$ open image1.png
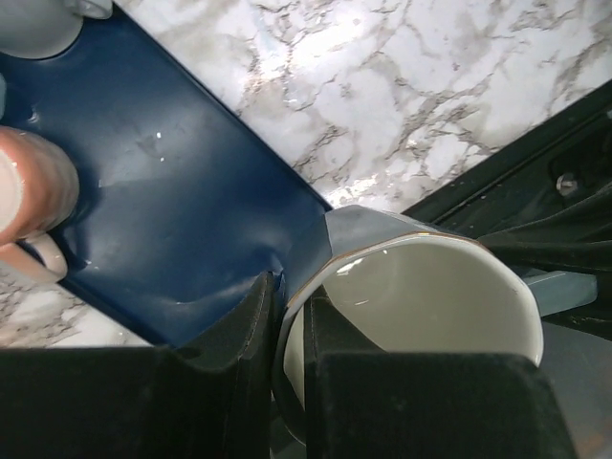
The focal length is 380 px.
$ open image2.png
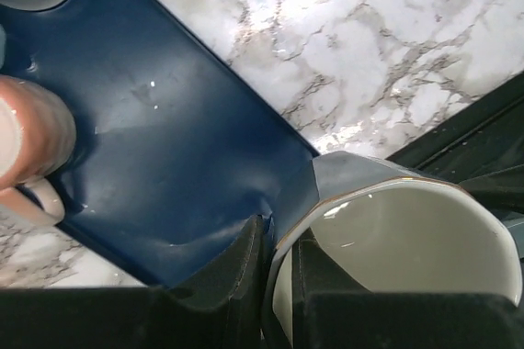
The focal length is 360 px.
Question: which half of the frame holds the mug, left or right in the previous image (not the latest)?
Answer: left

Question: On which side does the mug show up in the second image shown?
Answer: left

